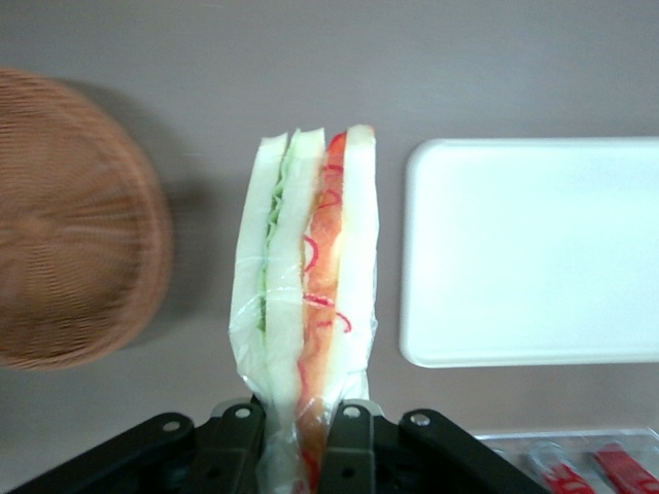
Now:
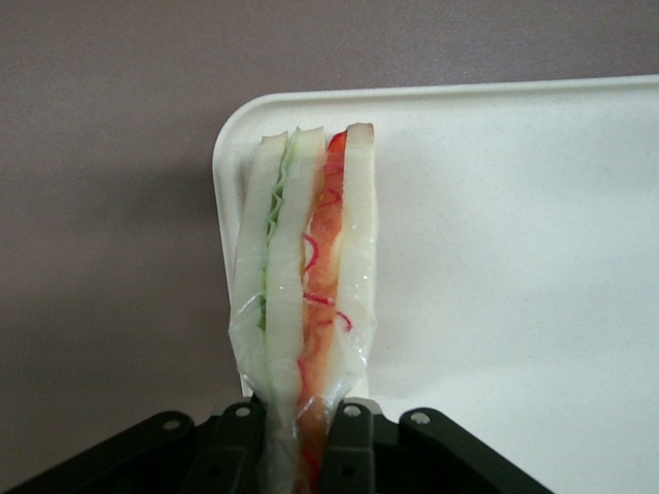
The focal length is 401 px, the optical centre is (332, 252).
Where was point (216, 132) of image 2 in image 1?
[410, 151]
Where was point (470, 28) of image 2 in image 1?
[527, 112]
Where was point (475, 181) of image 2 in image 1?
[524, 178]
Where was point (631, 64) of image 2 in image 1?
[592, 130]
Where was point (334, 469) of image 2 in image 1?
on the gripper
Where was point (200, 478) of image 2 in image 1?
on the gripper
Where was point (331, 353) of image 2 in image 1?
moved
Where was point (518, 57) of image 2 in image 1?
[546, 125]
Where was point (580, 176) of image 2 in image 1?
[570, 178]
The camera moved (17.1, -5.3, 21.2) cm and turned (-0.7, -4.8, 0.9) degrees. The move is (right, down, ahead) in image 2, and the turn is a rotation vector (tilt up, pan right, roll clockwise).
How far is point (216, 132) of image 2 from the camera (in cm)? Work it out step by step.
Same point in image 1: (410, 151)
Lens distortion: small
Without the rotation = (410, 151) rotated by (0.7, 4.8, -0.9) degrees = (444, 142)
Parallax in x = 444 - 216 = 228 px
Pixels from centre = 444 - 332 = 112 px
Depth = (focal length · move right - pixels from centre · move ahead) / parallax = (401 · 17.1 - 112 · 21.2) / 228 = (6857.1 - 2374.4) / 228 = 4482.7 / 228 = 19.7 cm
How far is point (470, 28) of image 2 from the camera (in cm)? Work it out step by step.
Same point in image 1: (527, 112)
Lens distortion: small
Without the rotation = (527, 112) rotated by (0.7, 4.8, -0.9) degrees = (569, 96)
Parallax in x = 569 - 470 = 99 px
Pixels from centre = 569 - 332 = 237 px
Depth = (focal length · move right - pixels from centre · move ahead) / parallax = (401 · 17.1 - 237 · 21.2) / 99 = (6857.1 - 5024.4) / 99 = 1832.7 / 99 = 18.5 cm
